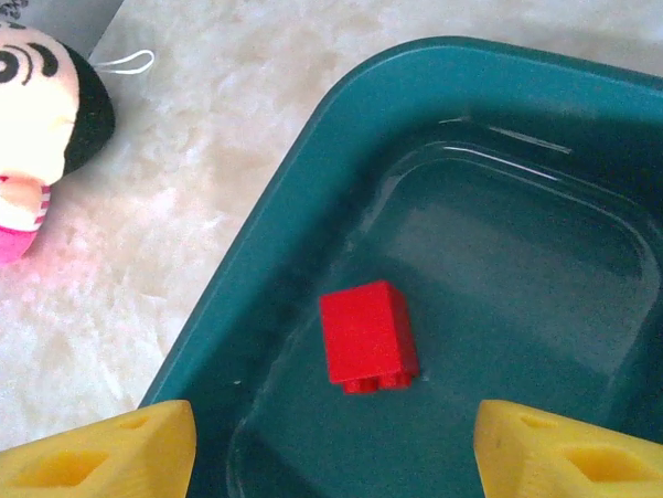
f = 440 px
Tell me the distance from the viewpoint to the point at column 143, row 11. Roughly is fine.
Answer: 0.38 m
camera to the small red brick at column 369, row 332 distance pls
Roughly is fine.
Answer: 0.18 m
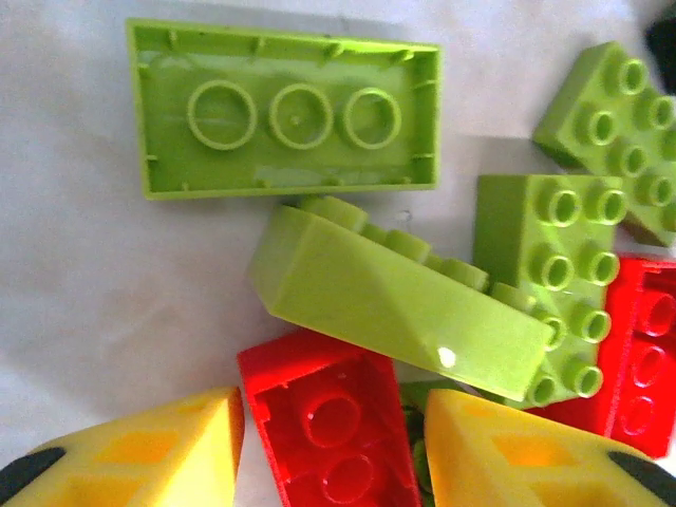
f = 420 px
Tell me the distance from the viewpoint to the upturned red brick at column 327, row 444. Roughly is fine.
Answer: 0.09 m
camera to the sloped lime-green brick at column 391, row 301 distance pls
Roughly is fine.
Answer: 0.08 m
